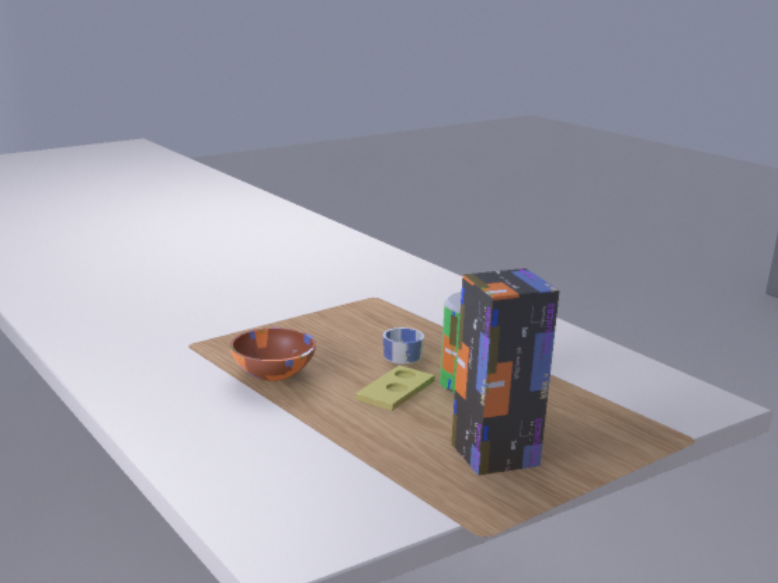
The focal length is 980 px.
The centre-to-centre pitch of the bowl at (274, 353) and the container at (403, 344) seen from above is 6.8 inches.
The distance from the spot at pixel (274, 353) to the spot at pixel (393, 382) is 6.5 inches.
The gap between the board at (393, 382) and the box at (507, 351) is 3.9 inches.
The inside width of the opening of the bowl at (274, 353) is 3.8 inches.
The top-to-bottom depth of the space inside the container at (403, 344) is 1.0 inches.
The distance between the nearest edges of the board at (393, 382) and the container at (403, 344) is 0.9 inches.
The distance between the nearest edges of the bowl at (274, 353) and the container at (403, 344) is 3.8 inches.
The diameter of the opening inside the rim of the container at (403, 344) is 1.8 inches.
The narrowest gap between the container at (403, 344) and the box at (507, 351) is 8.3 inches.
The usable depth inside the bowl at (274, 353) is 1.4 inches.
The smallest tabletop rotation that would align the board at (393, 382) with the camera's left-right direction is 58°.
